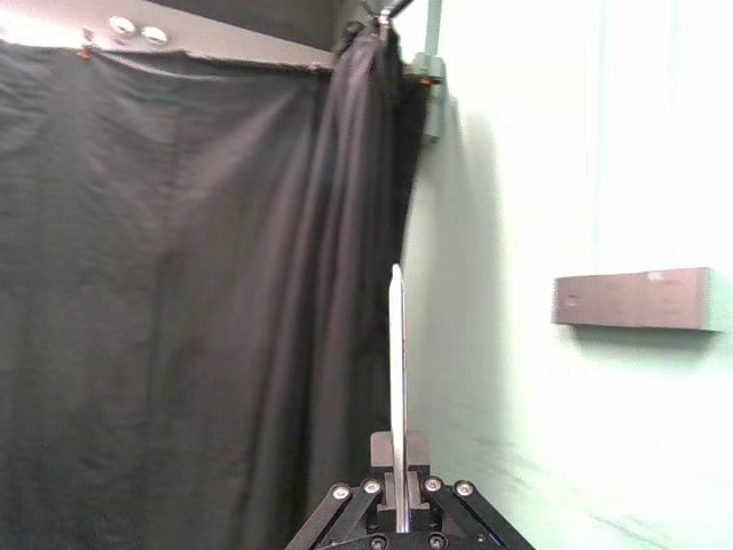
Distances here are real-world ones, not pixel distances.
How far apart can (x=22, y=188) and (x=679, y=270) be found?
5.209 feet

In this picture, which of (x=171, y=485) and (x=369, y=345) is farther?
(x=171, y=485)

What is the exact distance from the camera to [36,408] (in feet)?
3.99

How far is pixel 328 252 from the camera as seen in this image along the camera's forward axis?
3.538ft

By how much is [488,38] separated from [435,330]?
0.79 m

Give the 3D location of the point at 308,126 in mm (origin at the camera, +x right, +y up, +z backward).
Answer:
(-180, 451, -1304)

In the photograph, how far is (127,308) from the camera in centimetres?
124.2

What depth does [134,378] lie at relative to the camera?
1.22 meters

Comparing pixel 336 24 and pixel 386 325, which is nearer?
pixel 386 325

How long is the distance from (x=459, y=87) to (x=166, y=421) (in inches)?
48.53

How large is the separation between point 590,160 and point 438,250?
547mm

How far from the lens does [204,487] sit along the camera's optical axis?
118.1 centimetres

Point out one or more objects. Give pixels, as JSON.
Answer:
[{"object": "rod", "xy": [395, 367]}]

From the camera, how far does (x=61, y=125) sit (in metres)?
1.29

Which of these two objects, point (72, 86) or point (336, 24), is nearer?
point (72, 86)

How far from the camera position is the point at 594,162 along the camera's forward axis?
0.81m

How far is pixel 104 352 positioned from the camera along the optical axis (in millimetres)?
1231

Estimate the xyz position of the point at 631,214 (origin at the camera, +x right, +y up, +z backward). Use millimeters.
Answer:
(425, 110, -731)
